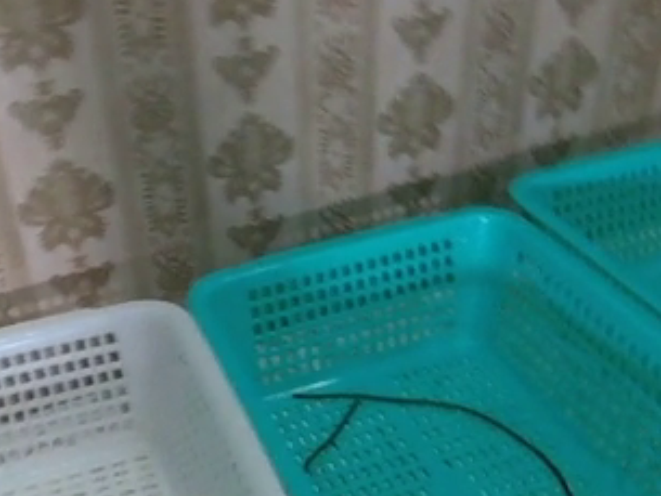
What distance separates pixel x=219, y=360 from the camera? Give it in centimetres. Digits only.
52.0
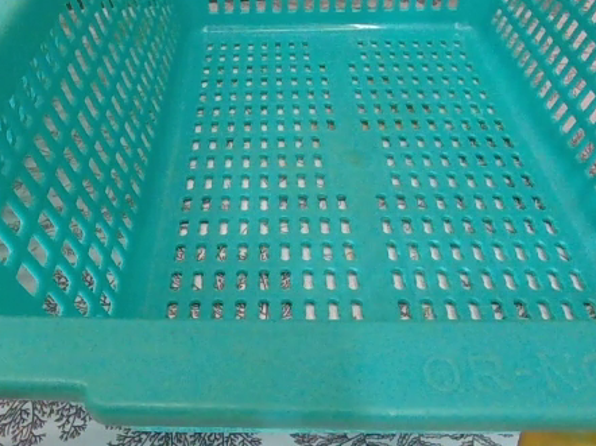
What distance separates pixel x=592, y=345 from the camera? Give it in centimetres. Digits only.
7.9
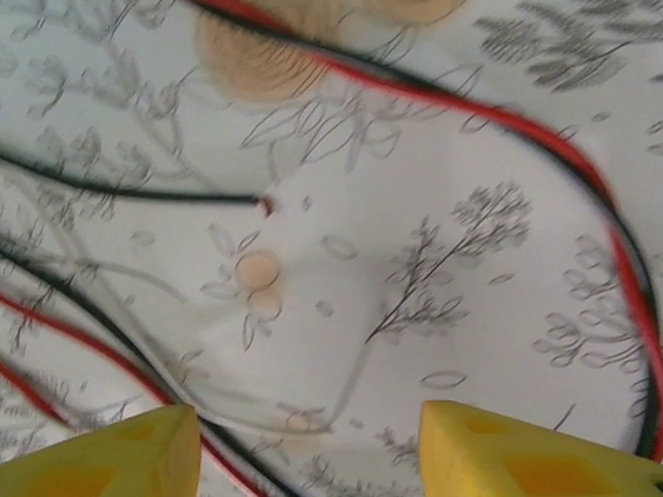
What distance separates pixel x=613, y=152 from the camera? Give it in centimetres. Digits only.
13.2
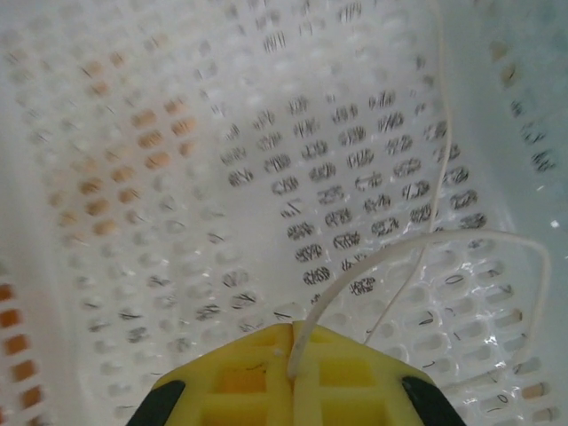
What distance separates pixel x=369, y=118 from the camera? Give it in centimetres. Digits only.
13.7
